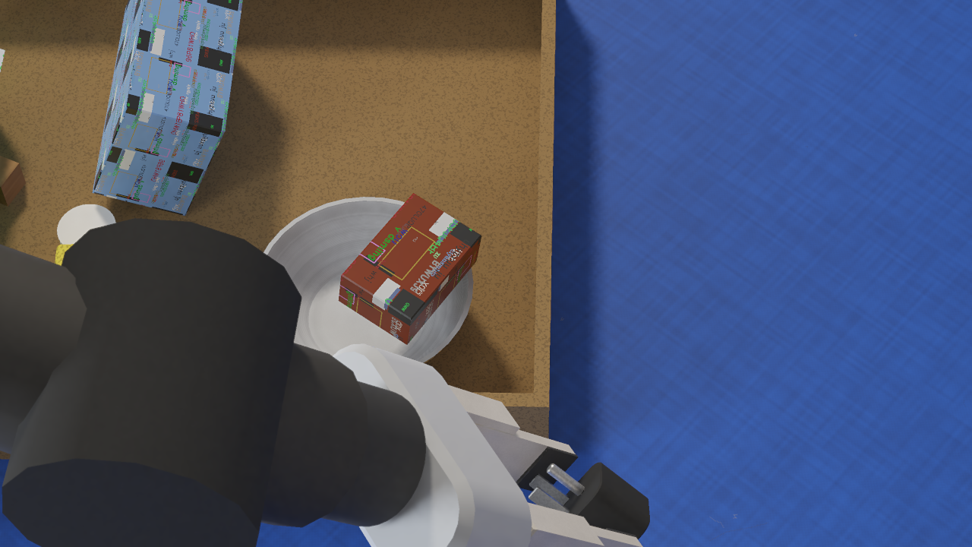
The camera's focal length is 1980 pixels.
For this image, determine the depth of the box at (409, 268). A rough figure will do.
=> Maybe 1.2 m.
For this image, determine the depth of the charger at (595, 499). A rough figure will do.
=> Maybe 0.8 m.
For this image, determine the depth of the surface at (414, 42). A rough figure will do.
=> Maybe 1.4 m.
